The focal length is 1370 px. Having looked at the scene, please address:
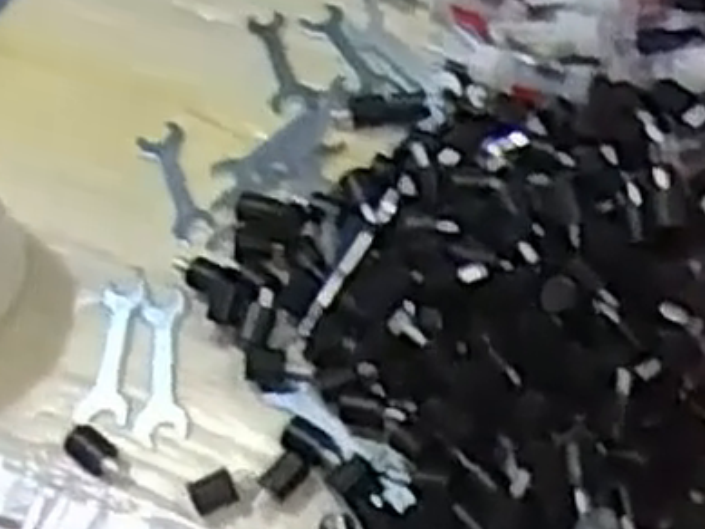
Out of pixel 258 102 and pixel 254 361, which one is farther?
pixel 258 102

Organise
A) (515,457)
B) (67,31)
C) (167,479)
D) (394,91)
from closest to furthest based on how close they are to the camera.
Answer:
(515,457) → (167,479) → (394,91) → (67,31)

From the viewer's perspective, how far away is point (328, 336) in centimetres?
74.5

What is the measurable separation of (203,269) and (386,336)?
127 mm

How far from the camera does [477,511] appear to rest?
667 mm

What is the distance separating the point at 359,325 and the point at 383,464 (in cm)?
7.8

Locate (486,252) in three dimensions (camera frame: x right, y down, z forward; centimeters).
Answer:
(7.0, -0.6, 71.8)

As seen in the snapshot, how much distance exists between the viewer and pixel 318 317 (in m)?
0.749

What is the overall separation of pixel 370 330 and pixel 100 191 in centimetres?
23.1

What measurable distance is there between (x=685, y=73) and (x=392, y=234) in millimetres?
181

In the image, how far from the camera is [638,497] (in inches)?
26.22

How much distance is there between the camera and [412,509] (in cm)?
68.1

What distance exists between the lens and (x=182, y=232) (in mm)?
823

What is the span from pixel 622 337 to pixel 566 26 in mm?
245

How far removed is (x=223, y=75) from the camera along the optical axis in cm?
91.2

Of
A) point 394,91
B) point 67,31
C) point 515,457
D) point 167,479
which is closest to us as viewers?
point 515,457

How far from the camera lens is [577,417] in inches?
26.34

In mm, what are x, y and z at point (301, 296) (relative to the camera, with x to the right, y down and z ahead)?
(-28, 18, 764)

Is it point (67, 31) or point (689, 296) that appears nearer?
point (689, 296)

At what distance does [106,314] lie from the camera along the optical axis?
0.793 m

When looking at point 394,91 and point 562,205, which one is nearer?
point 562,205

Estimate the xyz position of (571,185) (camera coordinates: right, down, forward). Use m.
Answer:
(0.117, -0.042, 0.732)

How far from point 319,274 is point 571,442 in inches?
7.22
